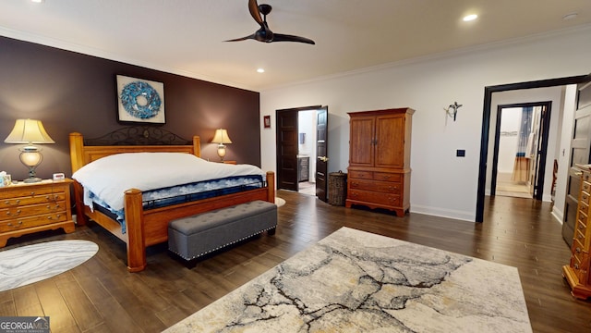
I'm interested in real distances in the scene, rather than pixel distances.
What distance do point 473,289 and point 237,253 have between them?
2293 millimetres

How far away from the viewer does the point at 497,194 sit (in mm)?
5957

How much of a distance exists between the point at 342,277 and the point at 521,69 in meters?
3.85

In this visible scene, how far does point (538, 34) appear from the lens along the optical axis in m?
3.25

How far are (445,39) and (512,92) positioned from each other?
350 centimetres

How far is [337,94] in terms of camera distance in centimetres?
527

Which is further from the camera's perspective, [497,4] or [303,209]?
[303,209]

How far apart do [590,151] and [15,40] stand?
697cm

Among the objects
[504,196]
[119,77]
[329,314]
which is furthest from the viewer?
[504,196]

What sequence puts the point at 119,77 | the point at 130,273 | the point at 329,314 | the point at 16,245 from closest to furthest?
the point at 329,314 → the point at 130,273 → the point at 16,245 → the point at 119,77

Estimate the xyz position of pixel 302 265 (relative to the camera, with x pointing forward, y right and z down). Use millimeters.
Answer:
(2527, 71, 1013)

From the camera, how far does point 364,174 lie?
4516 mm

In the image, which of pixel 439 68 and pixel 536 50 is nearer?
pixel 536 50

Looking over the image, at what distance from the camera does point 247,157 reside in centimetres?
647

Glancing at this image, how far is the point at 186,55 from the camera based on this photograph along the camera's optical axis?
4.06 meters

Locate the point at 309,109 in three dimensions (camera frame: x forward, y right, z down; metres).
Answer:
(5.68, 0.33, -1.31)

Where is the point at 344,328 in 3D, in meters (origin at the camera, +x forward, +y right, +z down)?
(1.66, 0.33, 1.10)

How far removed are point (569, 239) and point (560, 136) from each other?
10.2 ft

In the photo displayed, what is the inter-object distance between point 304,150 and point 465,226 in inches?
213

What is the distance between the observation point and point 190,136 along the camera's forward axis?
518 centimetres

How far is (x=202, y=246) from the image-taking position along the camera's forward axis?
8.19 ft

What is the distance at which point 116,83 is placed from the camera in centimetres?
405
